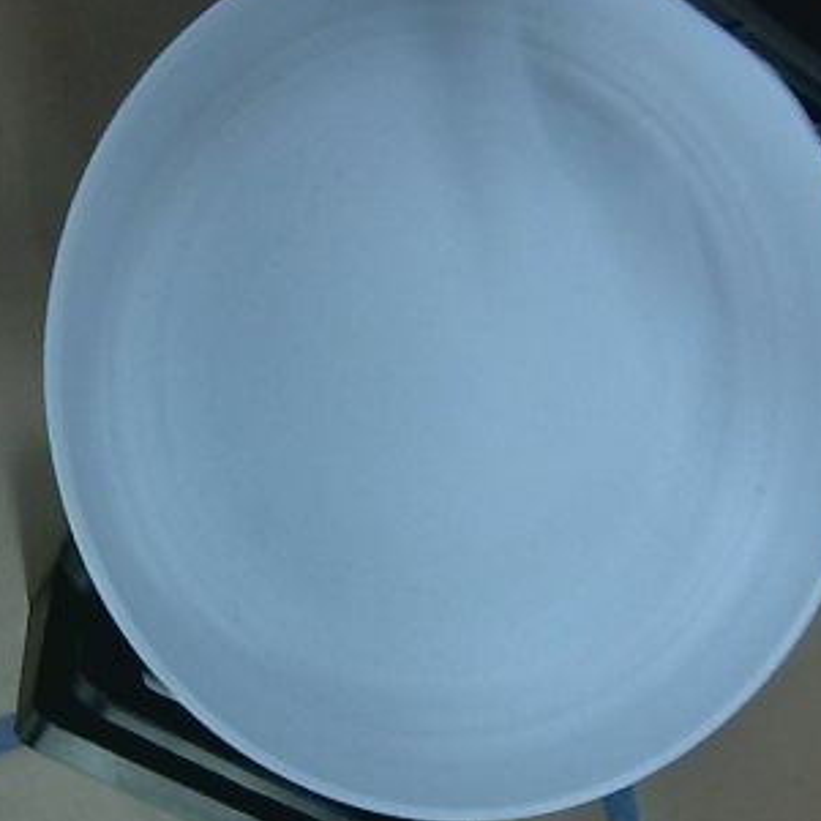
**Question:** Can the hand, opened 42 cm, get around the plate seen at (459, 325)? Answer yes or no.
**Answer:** yes

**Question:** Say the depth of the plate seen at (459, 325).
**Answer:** 317 mm

